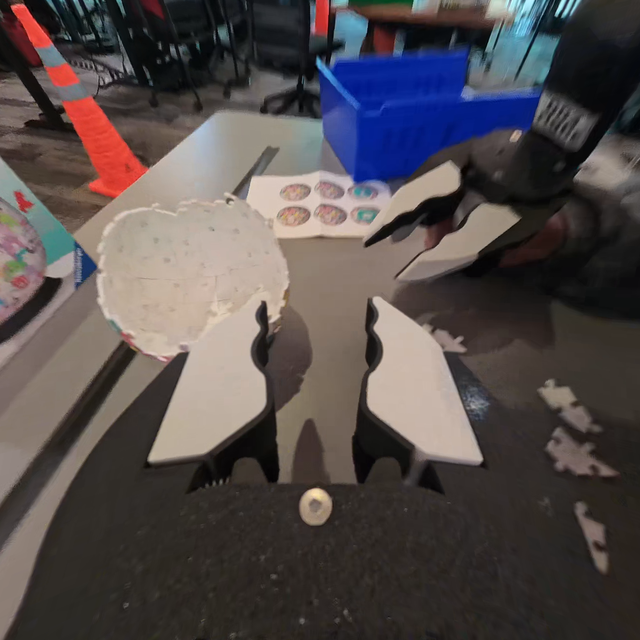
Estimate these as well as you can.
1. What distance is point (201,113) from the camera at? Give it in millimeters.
The camera is 2220 millimeters from point (201,113).
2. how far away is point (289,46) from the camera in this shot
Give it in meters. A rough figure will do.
Estimated at 1.65 meters.
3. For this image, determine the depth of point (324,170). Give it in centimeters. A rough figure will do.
Roughly 44 centimeters.
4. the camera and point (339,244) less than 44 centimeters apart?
Yes
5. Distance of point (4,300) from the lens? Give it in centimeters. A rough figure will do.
The camera is 23 centimeters from point (4,300).
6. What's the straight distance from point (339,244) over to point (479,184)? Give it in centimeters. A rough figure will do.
Roughly 16 centimeters in a straight line.
